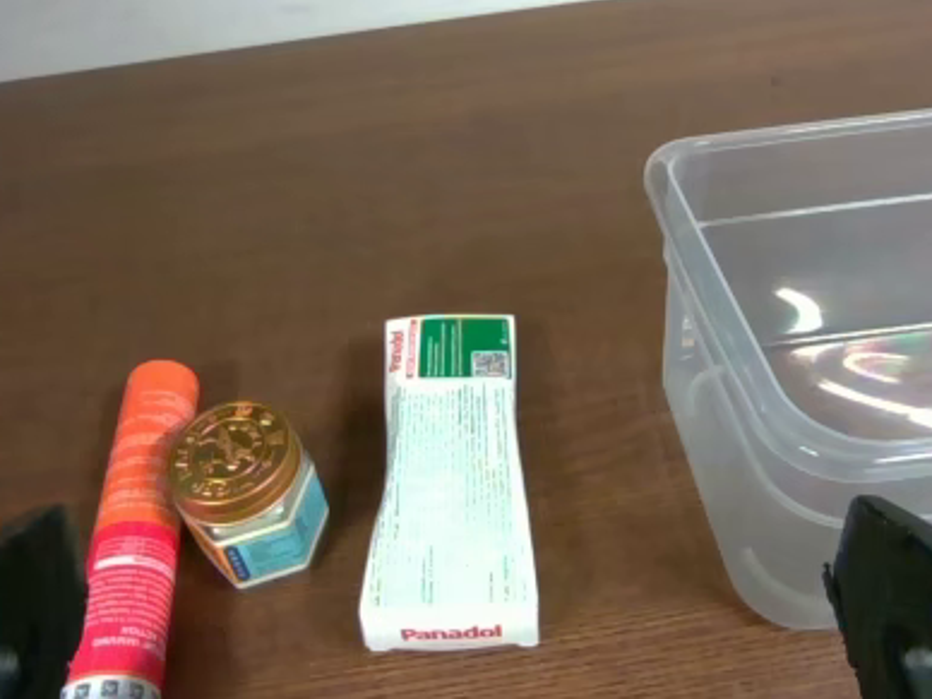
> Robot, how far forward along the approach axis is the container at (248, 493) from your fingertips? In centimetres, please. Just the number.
10.8
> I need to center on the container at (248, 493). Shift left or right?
left
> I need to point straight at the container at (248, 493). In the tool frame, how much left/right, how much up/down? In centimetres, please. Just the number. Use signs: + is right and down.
(-6.4, 9.0)
